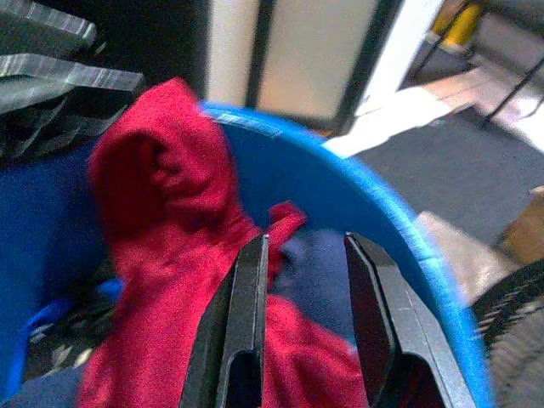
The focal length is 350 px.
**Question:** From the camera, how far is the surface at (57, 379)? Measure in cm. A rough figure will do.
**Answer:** 23

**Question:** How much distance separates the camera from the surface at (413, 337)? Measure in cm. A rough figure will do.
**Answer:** 7

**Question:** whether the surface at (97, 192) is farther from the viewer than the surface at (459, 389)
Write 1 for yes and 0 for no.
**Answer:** 1

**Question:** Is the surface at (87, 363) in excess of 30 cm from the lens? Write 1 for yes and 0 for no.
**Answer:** 0

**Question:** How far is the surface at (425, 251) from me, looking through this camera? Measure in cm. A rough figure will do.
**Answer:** 21

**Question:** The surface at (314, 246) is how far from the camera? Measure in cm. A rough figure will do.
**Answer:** 25

